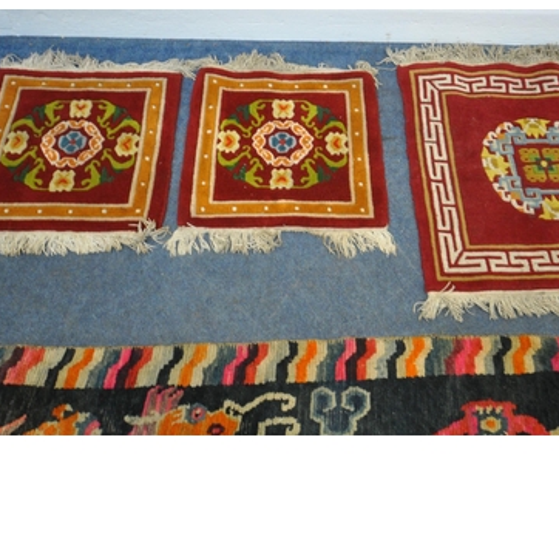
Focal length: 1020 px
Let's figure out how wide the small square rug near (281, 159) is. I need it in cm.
around 45.0 centimeters
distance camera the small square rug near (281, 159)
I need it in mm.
around 2305 millimeters
